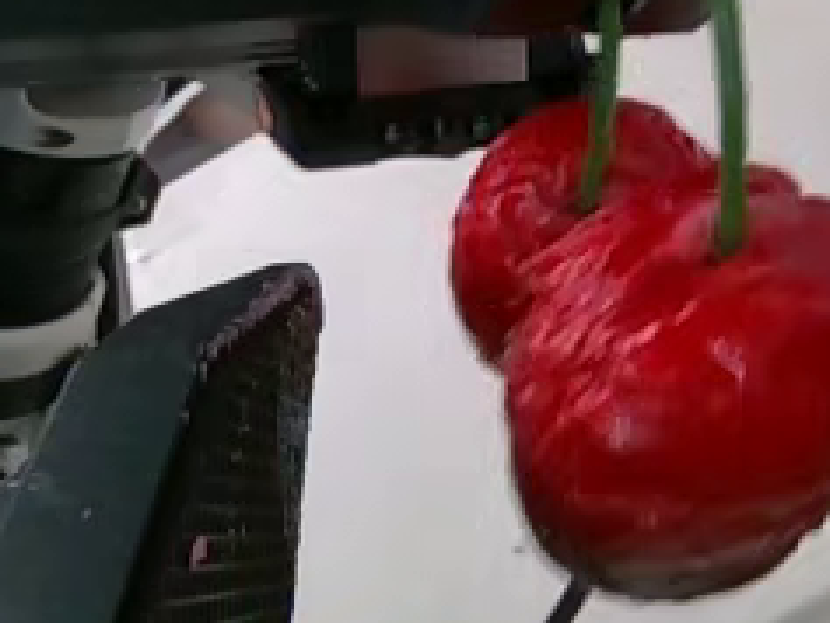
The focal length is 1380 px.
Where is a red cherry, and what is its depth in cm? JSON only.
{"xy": [691, 386], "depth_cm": 8.0}
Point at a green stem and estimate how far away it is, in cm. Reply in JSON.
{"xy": [737, 176], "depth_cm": 9.2}
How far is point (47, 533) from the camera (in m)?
0.07
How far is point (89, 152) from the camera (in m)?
0.26
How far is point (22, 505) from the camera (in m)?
0.07
